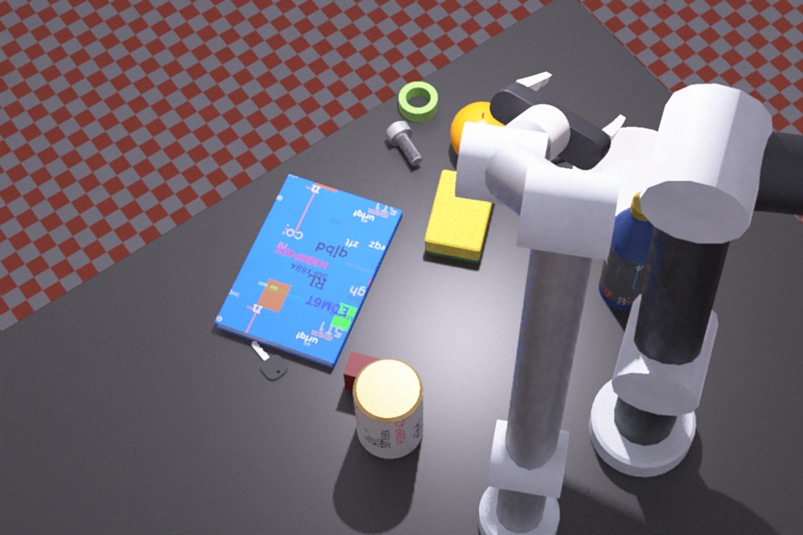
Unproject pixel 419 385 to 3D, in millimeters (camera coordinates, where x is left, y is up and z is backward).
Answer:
(-19, -124, -1537)

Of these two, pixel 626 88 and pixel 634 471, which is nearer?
pixel 634 471

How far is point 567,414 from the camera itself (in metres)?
1.64

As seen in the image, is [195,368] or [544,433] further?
[195,368]

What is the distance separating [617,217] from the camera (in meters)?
1.59

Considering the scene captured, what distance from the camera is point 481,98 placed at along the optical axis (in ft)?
6.07

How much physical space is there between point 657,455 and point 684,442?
0.109 feet

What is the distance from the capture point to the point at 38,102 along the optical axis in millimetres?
2821

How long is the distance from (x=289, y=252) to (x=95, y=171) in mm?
1118

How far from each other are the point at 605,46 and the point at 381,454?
0.63 metres

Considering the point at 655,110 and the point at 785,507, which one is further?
the point at 655,110

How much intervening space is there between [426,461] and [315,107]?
1.32 m

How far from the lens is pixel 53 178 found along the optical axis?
2736mm

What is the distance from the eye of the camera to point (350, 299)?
1696 mm

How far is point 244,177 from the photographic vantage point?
8.959 ft

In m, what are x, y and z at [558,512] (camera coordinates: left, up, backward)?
(-0.166, -0.259, -1.548)

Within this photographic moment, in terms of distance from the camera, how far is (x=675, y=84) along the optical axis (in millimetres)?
2819
